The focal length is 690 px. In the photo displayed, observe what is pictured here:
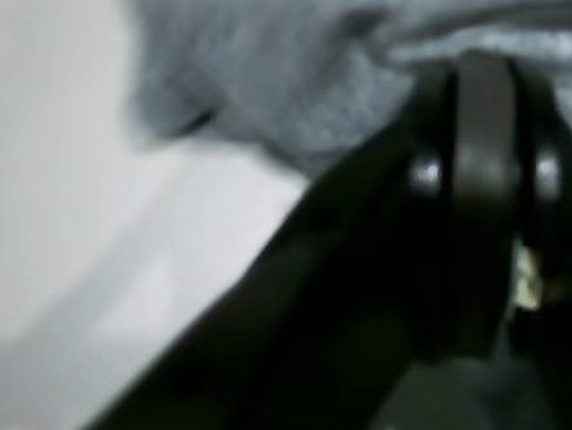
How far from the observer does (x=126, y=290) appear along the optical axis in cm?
15.3

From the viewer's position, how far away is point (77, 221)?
0.511ft

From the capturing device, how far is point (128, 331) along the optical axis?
153mm

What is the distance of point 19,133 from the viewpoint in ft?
0.523

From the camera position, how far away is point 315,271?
7.9 cm

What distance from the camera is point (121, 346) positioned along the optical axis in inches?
6.04

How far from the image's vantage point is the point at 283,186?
0.150 metres

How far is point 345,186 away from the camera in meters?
0.095

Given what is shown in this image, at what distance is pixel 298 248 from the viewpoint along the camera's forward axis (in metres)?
0.084
